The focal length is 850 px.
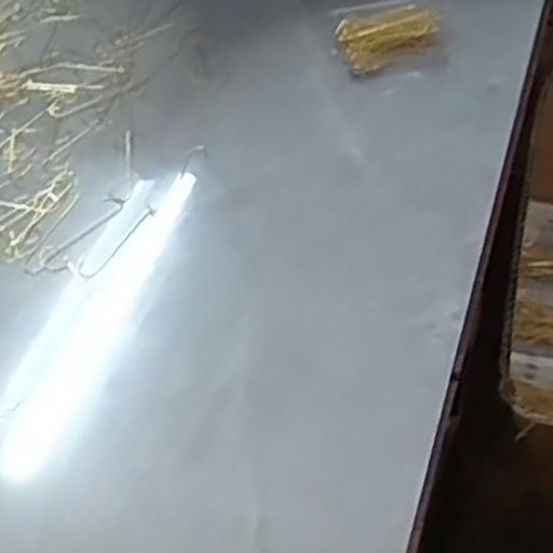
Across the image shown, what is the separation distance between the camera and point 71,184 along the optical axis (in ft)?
1.709

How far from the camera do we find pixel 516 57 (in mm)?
592

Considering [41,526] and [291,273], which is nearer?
[41,526]

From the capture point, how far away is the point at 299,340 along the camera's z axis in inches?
17.96

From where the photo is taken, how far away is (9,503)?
0.393m

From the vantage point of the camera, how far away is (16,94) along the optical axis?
22.58 inches

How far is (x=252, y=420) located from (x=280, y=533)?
5.7 centimetres

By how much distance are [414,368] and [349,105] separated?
0.661 ft

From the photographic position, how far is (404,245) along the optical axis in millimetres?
496

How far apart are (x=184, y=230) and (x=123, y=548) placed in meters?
0.189

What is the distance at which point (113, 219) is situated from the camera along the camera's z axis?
0.503 m

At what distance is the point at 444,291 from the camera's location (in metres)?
0.474

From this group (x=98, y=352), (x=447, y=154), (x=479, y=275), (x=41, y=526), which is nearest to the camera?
(x=41, y=526)

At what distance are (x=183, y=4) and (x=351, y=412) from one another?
1.238 ft

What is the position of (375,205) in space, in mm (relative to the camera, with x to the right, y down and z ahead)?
(60, -43, 513)

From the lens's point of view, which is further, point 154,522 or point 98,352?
point 98,352

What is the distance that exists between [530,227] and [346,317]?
440 millimetres

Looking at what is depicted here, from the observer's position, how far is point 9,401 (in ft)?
1.393

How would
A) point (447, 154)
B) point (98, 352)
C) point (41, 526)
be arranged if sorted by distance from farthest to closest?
1. point (447, 154)
2. point (98, 352)
3. point (41, 526)

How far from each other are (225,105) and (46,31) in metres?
0.165

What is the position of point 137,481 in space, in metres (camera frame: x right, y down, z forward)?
(-0.064, 0.094, 0.398)

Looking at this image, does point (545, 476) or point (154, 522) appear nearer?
point (154, 522)

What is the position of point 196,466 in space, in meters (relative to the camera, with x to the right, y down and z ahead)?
(-0.038, 0.088, 0.404)
